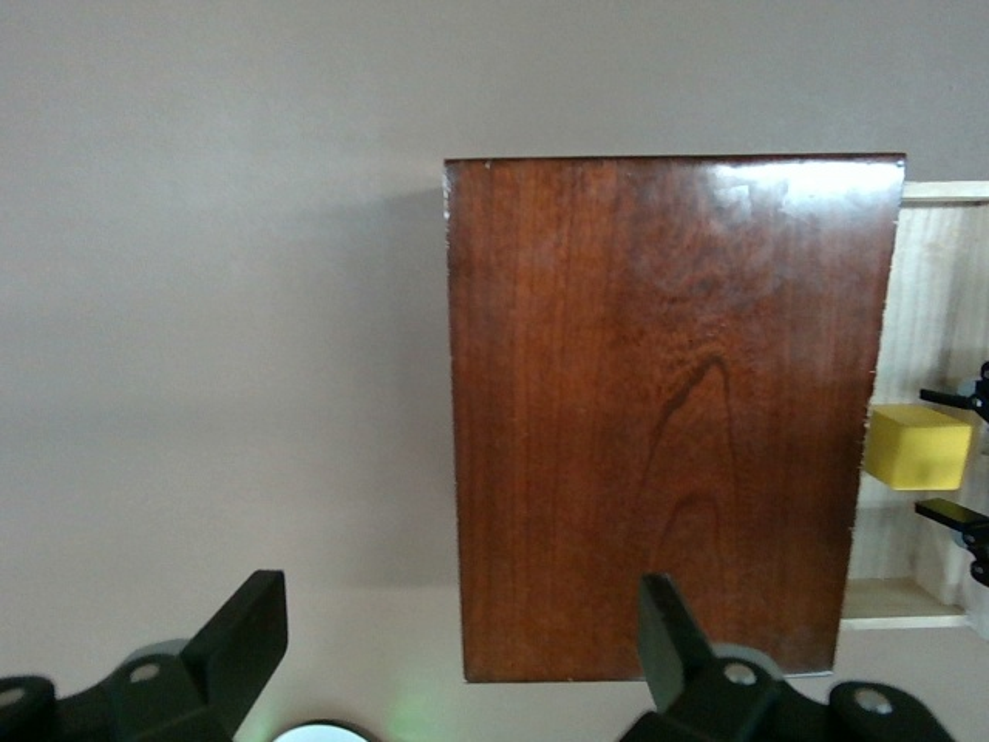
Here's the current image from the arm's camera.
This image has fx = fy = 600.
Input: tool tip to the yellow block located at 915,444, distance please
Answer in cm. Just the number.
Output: 38.7
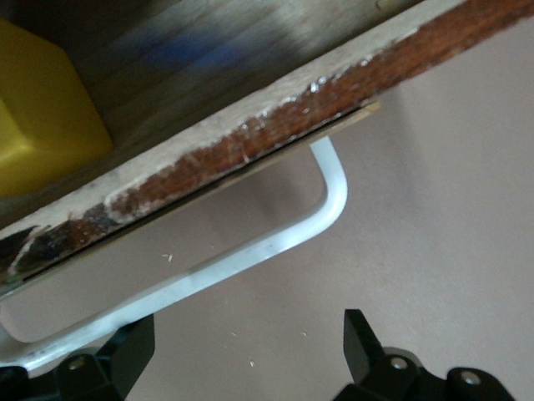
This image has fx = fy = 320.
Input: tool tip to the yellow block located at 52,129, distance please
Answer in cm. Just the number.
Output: 13.1
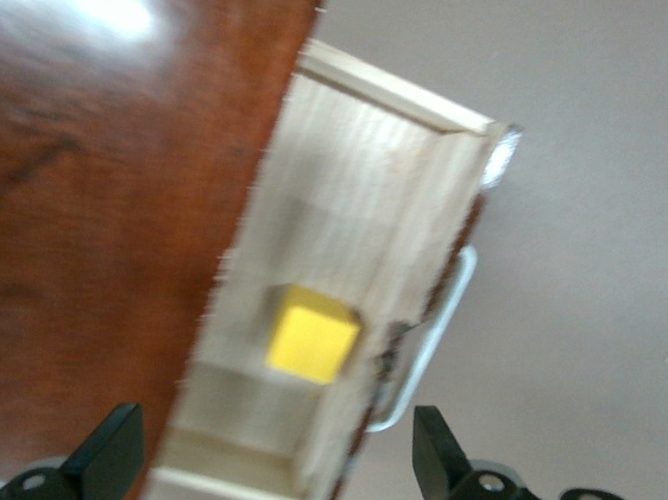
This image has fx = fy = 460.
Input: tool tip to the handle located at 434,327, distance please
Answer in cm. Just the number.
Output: 17.6
